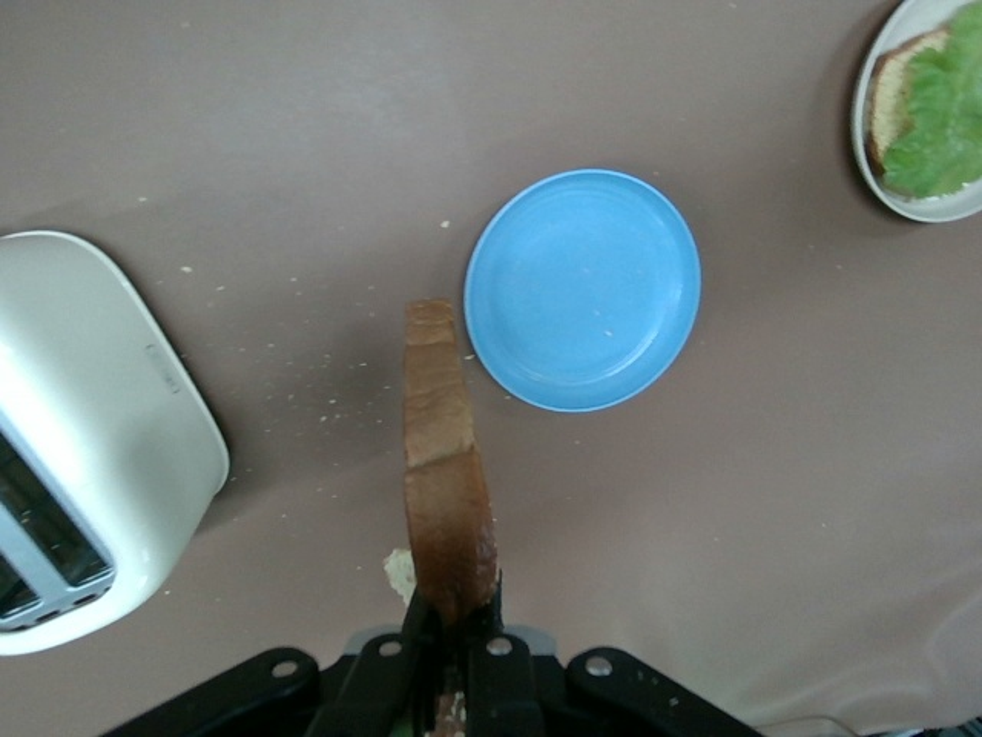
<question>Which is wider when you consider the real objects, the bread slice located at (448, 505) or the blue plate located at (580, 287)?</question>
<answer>The blue plate</answer>
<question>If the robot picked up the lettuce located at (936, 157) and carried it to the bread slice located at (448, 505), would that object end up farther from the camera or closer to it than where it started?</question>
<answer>Closer</answer>
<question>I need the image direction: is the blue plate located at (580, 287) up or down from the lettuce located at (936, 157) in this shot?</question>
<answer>Down</answer>
